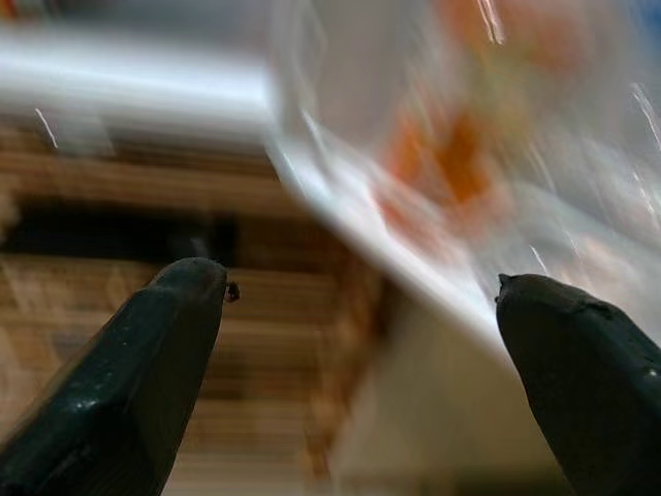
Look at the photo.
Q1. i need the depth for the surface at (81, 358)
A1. About 6.0 centimetres.

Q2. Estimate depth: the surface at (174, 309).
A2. About 7.0 centimetres.

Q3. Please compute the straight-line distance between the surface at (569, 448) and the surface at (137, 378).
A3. About 7.5 centimetres.

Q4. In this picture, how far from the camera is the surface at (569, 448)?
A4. About 7.6 centimetres.

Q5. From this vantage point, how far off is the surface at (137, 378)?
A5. About 5.7 centimetres.

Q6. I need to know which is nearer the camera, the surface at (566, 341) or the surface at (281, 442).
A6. The surface at (566, 341).

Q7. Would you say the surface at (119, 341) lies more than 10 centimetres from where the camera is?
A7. No.

